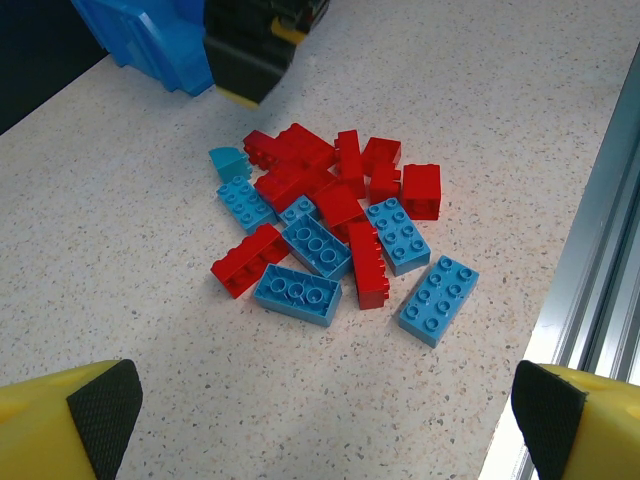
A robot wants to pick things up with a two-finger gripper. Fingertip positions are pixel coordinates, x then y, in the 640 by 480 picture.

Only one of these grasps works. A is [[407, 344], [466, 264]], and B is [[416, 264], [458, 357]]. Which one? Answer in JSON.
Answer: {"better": "A", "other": "blocked"}

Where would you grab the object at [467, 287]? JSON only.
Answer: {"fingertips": [[407, 285], [471, 321]]}

